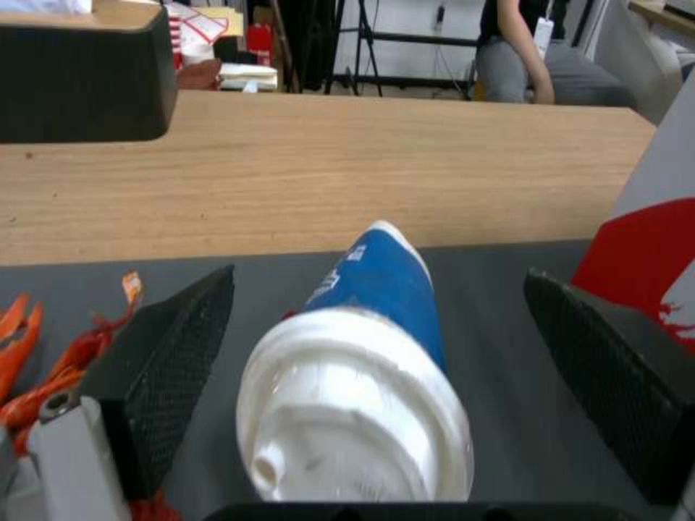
farther from camera: the surface at (548, 173) or the white-and-blue cup at (373, 377)?
Answer: the surface at (548, 173)
What's the camera depth reading for the surface at (297, 364)? I need it in cm.
Answer: approximately 11.5 centimeters
Could you estimate how far the surface at (600, 394) is from the camera? I need it in cm.
Answer: approximately 8.7 centimeters
Please tell me the depth of the surface at (348, 189) as seen from the camera. I need it in cm.
Answer: approximately 33.7 centimeters
